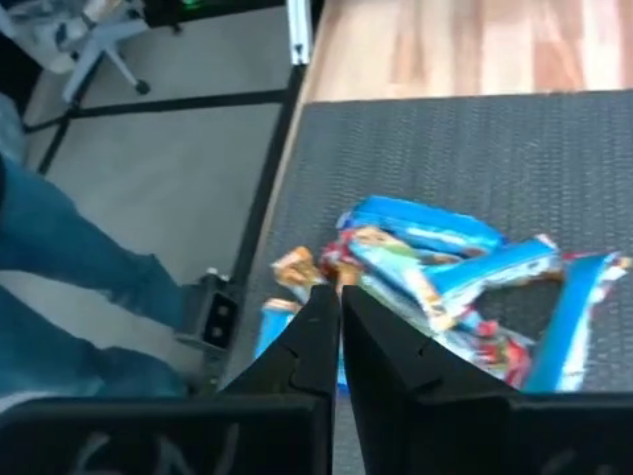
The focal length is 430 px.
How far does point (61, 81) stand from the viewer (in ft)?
7.460

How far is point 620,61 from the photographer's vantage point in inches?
14.80

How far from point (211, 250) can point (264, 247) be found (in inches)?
43.71

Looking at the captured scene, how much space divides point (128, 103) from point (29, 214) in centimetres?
148.0

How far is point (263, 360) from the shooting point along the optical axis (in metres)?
0.068

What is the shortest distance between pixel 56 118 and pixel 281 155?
2181 millimetres

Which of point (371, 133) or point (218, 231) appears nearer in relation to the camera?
point (371, 133)

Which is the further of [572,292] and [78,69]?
[78,69]

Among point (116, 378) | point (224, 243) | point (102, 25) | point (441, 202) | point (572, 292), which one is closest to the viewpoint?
point (572, 292)

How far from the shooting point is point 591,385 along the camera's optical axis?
0.919 ft

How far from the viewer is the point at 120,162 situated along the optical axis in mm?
1825

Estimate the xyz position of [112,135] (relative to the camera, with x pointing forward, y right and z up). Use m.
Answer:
(1.927, -0.931, 0.466)

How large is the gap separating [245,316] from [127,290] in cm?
72.7

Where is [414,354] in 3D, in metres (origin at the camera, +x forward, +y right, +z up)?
(0.071, 0.016, -0.019)

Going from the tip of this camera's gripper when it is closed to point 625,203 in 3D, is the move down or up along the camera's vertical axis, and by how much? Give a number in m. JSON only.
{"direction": "up", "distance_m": 0.043}

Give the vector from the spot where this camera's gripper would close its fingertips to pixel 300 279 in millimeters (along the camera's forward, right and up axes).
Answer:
(241, -22, -16)

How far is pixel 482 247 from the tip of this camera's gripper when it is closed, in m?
0.239

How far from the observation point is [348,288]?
10.7 cm

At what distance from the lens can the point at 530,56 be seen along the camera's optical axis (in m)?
0.407

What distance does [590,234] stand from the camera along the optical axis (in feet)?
1.053

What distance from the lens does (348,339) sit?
9.3cm

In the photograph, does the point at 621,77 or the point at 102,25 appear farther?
the point at 102,25

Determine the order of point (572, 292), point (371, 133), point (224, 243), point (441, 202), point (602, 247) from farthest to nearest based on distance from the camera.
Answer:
1. point (224, 243)
2. point (371, 133)
3. point (441, 202)
4. point (602, 247)
5. point (572, 292)

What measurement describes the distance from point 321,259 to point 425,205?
0.324 feet

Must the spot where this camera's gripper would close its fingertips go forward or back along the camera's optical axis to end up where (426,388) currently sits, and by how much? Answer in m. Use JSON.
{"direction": "back", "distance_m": 0.049}

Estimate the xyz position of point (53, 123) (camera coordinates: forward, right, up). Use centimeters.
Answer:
(211.8, -133.0, 57.6)

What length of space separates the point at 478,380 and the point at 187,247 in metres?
1.517
